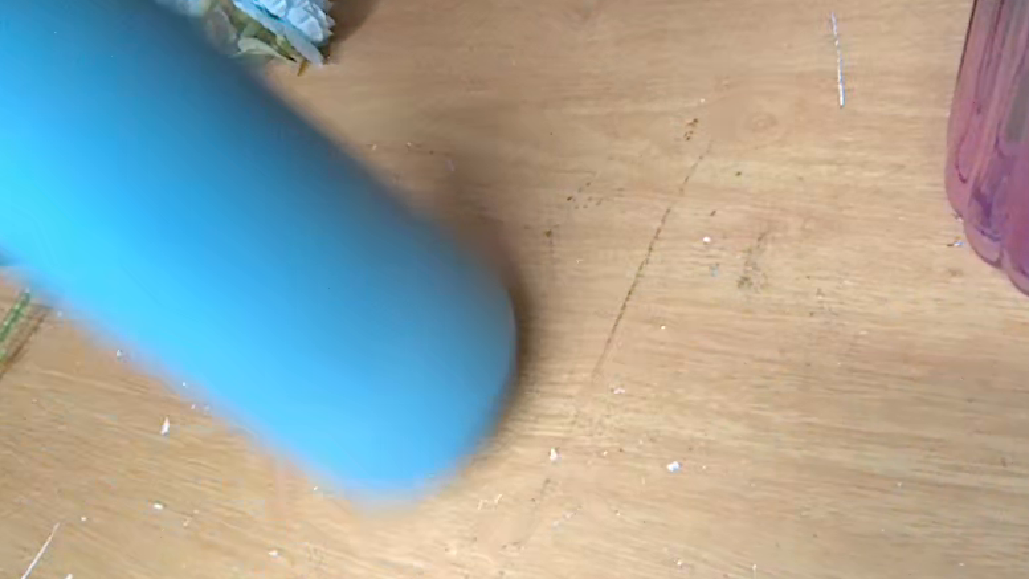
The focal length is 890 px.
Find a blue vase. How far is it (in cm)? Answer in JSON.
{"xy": [32, 102], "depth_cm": 21.3}
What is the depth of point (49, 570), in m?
0.393
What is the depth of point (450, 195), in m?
0.421
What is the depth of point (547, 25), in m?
0.459
